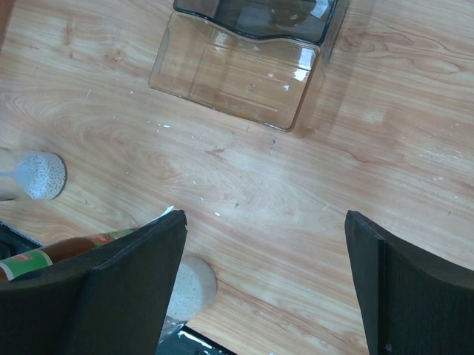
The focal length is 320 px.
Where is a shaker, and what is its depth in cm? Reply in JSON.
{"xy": [10, 174], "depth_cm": 35.9}
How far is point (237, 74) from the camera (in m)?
0.366
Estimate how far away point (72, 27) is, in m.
0.434
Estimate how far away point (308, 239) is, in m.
0.338
